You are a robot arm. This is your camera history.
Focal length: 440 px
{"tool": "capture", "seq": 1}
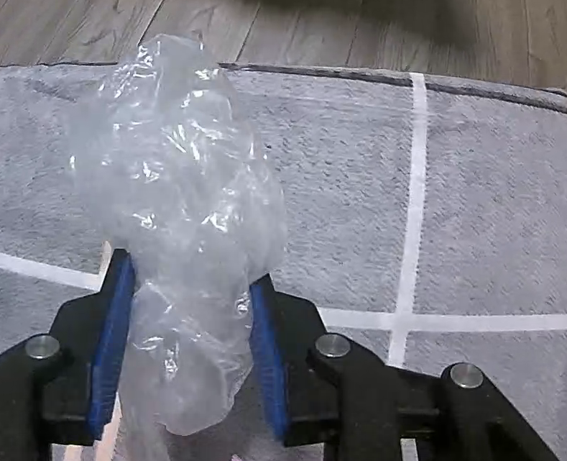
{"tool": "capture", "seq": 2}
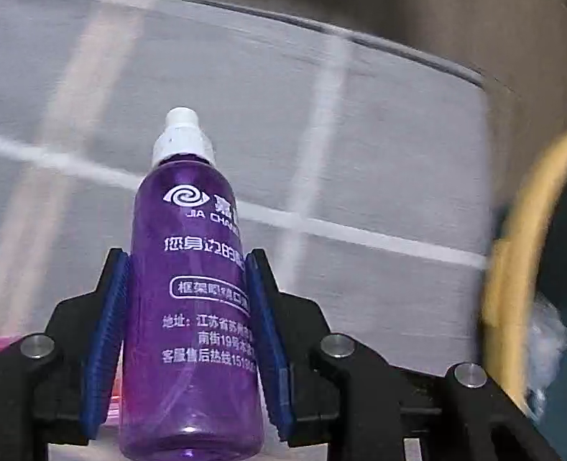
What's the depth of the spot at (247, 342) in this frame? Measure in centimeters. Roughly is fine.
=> Relative to the camera, the spot at (247, 342) sits at a depth of 10 centimetres.
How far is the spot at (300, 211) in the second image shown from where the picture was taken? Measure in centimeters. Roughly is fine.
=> The camera sees the spot at (300, 211) in the second image shown at a depth of 22 centimetres.
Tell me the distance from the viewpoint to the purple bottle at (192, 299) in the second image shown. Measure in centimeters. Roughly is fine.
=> The estimated depth of the purple bottle at (192, 299) in the second image shown from the camera is 10 centimetres.
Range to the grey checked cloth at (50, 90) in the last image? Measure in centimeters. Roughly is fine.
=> From where the picture was taken, the grey checked cloth at (50, 90) in the last image is about 20 centimetres away.
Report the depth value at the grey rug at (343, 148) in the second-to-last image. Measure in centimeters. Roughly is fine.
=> The depth of the grey rug at (343, 148) in the second-to-last image is 20 centimetres.
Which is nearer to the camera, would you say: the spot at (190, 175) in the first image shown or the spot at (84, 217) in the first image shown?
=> Depth-wise, of the spot at (190, 175) in the first image shown and the spot at (84, 217) in the first image shown, the nearer is the spot at (190, 175) in the first image shown.
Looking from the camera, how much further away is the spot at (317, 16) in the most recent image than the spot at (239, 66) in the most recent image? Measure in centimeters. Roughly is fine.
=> Along the optical axis, the spot at (317, 16) in the most recent image is offset behind the spot at (239, 66) in the most recent image by 30 centimetres.
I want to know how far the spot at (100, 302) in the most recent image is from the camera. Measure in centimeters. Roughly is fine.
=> Relative to the camera, the spot at (100, 302) in the most recent image sits at a depth of 9 centimetres.
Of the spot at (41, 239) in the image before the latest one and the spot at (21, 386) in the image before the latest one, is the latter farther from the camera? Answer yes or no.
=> No
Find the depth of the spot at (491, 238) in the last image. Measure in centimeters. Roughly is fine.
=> The distance between the lens and the spot at (491, 238) in the last image is 24 centimetres.
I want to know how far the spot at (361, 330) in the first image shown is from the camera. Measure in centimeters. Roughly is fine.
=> The spot at (361, 330) in the first image shown sits 19 centimetres from the camera.
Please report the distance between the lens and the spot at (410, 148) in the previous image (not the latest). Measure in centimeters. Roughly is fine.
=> The spot at (410, 148) in the previous image (not the latest) appears at a camera distance of 20 centimetres.
